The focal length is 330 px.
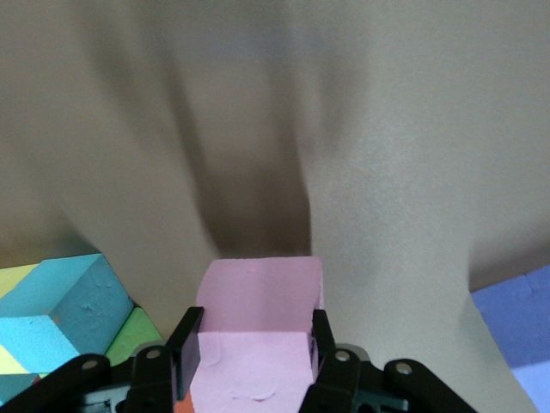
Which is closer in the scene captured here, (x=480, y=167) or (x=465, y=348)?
(x=480, y=167)

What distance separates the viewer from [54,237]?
0.256 metres

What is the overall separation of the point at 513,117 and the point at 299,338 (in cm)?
15.6

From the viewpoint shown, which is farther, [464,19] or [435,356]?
[435,356]

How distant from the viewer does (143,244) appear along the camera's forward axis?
249 mm

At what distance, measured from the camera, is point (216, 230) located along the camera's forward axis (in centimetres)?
23.3

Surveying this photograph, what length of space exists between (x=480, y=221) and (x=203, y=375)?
182 millimetres

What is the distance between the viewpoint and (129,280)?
0.271 m

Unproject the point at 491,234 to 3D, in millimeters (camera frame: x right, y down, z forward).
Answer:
(135, 15, 209)

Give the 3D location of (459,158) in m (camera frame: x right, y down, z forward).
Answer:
(0.102, -0.029, 0.186)

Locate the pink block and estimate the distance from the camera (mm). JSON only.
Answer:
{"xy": [258, 344], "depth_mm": 142}

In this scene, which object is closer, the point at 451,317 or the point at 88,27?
the point at 88,27

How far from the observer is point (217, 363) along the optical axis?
0.147 metres

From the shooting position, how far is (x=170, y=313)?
0.940 feet

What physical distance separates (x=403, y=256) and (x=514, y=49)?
13.1cm

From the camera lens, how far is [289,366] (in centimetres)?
14.5

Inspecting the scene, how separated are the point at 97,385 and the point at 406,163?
0.177 meters

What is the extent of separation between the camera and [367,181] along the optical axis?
200 millimetres
